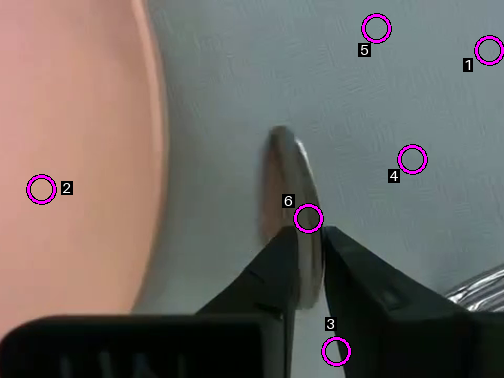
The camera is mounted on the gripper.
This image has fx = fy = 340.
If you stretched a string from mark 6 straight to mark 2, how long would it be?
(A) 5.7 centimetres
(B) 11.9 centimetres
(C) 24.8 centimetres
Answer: (B)
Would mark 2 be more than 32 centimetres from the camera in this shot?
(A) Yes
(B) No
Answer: (B)
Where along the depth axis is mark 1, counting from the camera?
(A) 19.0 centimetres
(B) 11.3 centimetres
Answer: (B)
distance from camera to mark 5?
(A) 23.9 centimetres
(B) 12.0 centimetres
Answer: (B)
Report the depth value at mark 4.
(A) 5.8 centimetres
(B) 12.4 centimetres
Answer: (B)
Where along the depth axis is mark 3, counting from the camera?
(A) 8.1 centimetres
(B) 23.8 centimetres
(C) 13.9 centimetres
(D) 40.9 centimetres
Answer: (C)
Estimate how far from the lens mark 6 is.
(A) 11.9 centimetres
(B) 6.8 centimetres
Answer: (A)
